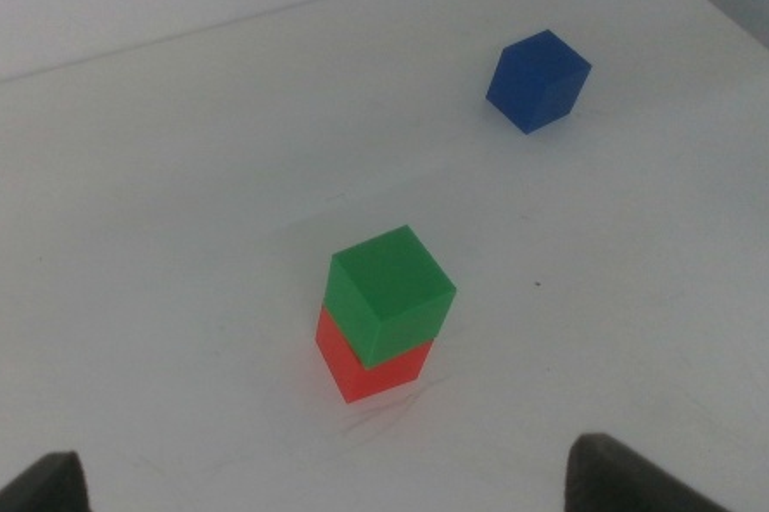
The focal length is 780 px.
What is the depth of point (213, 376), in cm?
49.8
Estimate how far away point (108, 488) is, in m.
0.453
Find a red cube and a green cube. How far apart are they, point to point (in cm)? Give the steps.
Red cube: at (375, 379), depth ~ 47.5 cm
Green cube: at (391, 288), depth ~ 40.7 cm
Offset in the image plane ~ 5.4 cm
Depth offset = 47.5 - 40.7 = 6.8 cm
Total distance = sqrt(offset in the image plane**2 + depth offset**2) = sqrt(5.4**2 + 6.8**2) = 8.7 cm
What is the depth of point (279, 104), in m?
0.642
